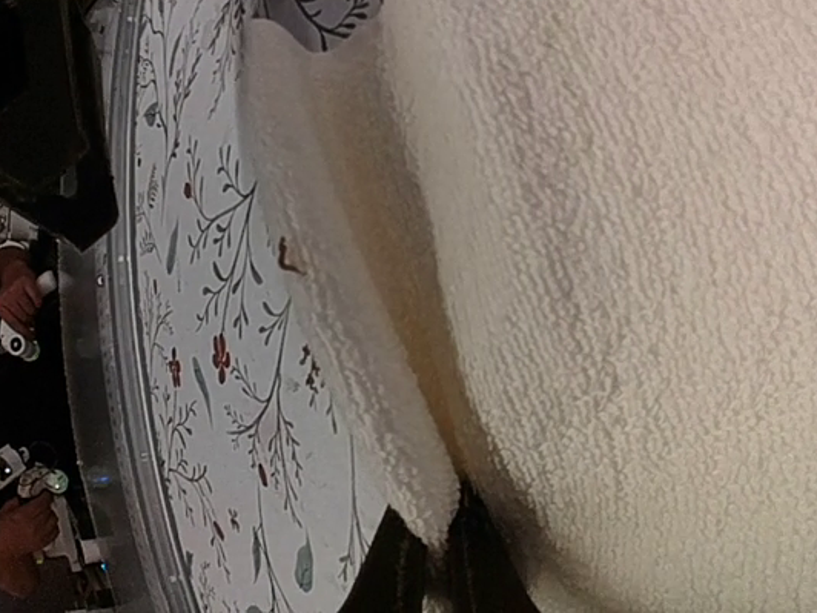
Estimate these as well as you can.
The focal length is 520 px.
From the end effector fingertips to the cream towel @ (593, 198) it is 3 inches.
